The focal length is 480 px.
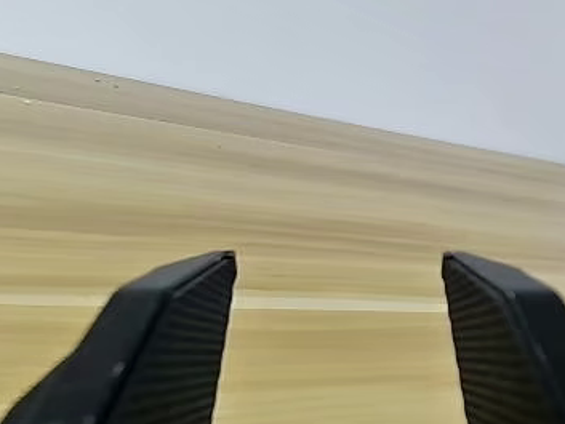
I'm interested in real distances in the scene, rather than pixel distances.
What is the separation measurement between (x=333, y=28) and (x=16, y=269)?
0.480 m

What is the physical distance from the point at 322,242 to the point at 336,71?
36.0 centimetres

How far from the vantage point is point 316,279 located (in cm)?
28.3

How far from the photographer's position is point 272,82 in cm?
61.2

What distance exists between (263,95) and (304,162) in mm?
178

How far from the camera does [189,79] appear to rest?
0.591 metres

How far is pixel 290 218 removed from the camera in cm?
34.8

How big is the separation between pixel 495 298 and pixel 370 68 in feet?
1.966

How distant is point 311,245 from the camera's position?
32.0 centimetres

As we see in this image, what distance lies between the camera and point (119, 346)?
0.066m

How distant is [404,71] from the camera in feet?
2.096

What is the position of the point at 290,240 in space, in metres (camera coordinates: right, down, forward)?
(0.006, 0.019, 0.318)

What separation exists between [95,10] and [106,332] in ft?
1.812

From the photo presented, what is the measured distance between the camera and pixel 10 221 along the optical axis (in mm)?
268

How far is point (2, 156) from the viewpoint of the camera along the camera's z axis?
0.333m

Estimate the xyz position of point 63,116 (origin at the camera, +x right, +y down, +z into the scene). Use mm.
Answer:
(-181, -80, 424)

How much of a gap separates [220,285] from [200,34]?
534 mm

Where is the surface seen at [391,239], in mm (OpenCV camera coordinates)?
(82, 21, 357)
